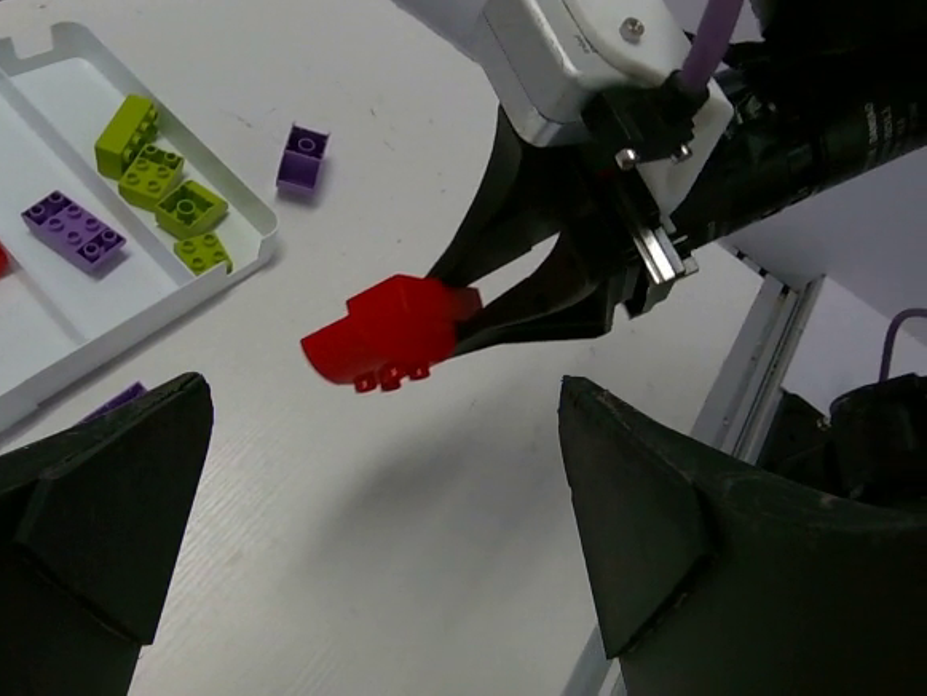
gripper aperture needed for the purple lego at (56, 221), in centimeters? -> approx. 3.4 cm
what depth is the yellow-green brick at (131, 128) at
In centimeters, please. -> approx. 47.6 cm
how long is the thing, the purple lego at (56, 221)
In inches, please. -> approx. 2.6 in
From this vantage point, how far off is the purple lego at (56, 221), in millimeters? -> approx. 428 mm
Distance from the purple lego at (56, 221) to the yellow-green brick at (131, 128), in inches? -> approx. 3.8 in
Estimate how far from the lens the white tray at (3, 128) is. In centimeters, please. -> approx. 47.8 cm
